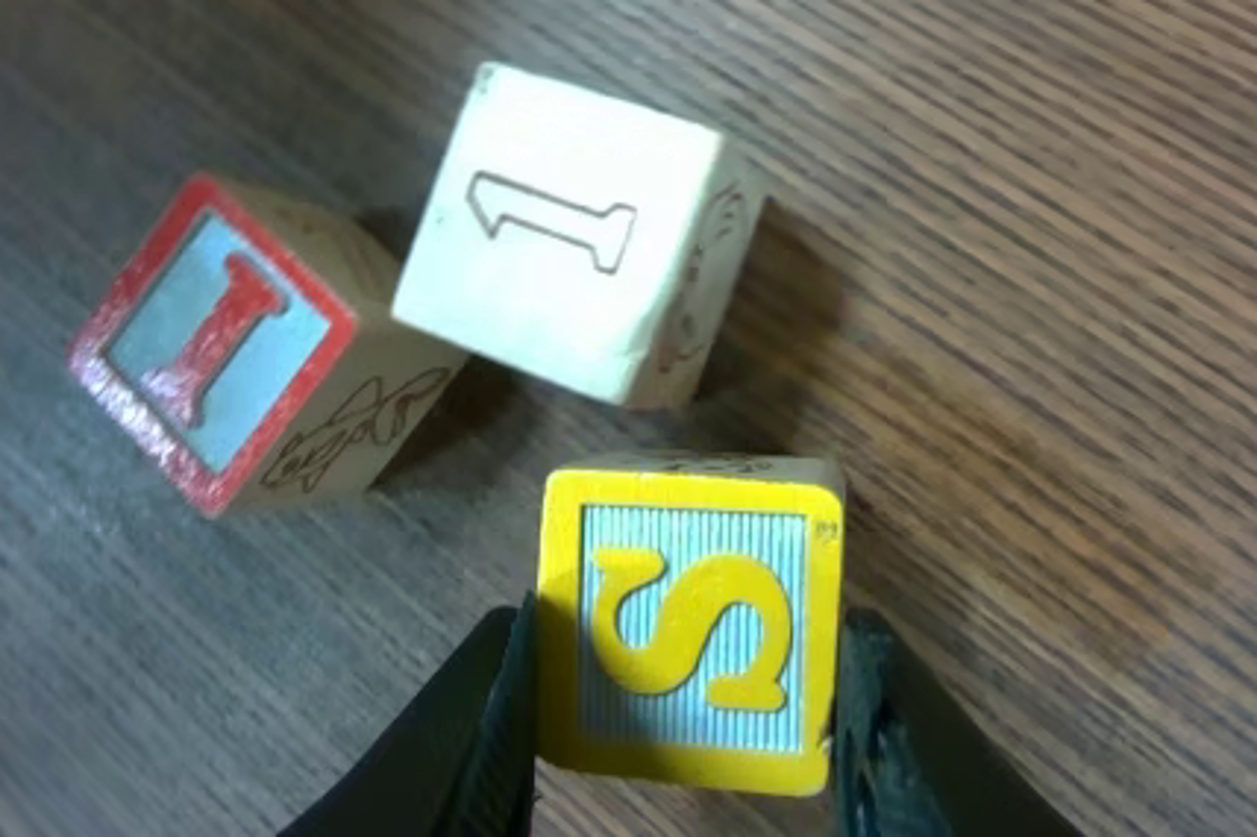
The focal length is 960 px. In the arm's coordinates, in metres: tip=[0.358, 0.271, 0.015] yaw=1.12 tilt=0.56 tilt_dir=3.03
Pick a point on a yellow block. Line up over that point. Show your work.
Yellow block: pixel (688, 574)
Where the gripper would land: (687, 655)
Error right in the image ~ 0.001 m
Error up in the image ~ 0.008 m
Image right, in the arm's axes = (cos(yaw), sin(yaw)) = (cos(1.12), sin(1.12)) = (0.436, 0.900)
Image up, in the arm's axes = (-sin(yaw), cos(yaw)) = (-0.900, 0.436)
Move = error right * image right + error up * image up = 0.001 * (0.436, 0.900) + 0.008 * (-0.900, 0.436) = (-0.007, 0.004) m
Target = tip + move = (0.358, 0.271) + (-0.007, 0.004) = (0.351, 0.275) m
Length of the move = sqrt((-0.007)**2 + 0.004**2) = 0.008 m
Already lined up (within 0.02 m)? 0.008 < 0.02, so yes
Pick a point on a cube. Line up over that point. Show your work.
Cube: pixel (245, 356)
Where the gripper would land: (687, 655)
Error right in the image ~ -0.051 m
Error up in the image ~ 0.030 m
Image right, in the arm's axes = (cos(yaw), sin(yaw)) = (cos(1.12), sin(1.12)) = (0.436, 0.900)
Image up, in the arm's axes = (-sin(yaw), cos(yaw)) = (-0.900, 0.436)
Move = error right * image right + error up * image up = -0.051 * (0.436, 0.900) + 0.030 * (-0.900, 0.436) = (-0.049, -0.033) m
Target = tip + move = (0.358, 0.271) + (-0.049, -0.033) = (0.309, 0.238) m
Length of the move = sqrt((-0.049)**2 + (-0.033)**2) = 0.059 m
Already lined up (within 0.02 m)? 0.059 >= 0.02, so no
